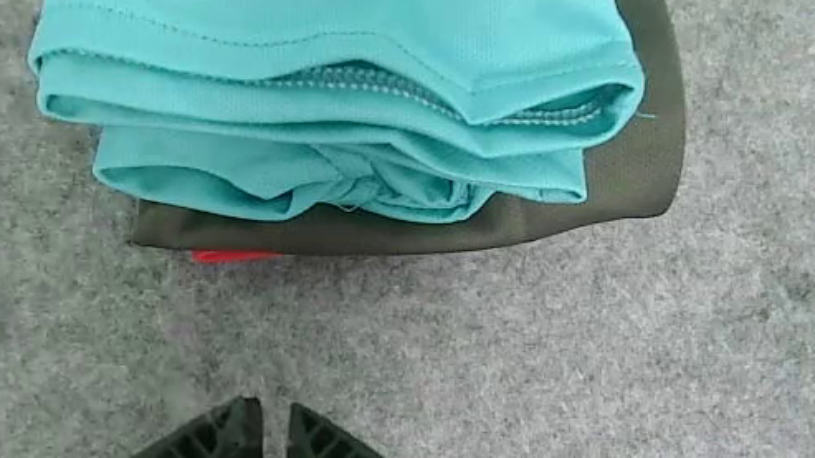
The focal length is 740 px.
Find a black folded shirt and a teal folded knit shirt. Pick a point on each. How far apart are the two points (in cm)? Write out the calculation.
Black folded shirt: at (635, 177), depth ≈ 20.7 cm
Teal folded knit shirt: at (349, 0), depth ≈ 18.0 cm
Difference in the image plane ≈ 8.9 cm
Depth difference = 20.7 - 18.0 = 2.7 cm
Straight-line distance = √(difference in the image plane² + depth difference²) = √(8.9² + 2.7²) = 9.3 cm
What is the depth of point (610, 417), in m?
0.253
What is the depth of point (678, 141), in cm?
20.3
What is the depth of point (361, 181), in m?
0.200
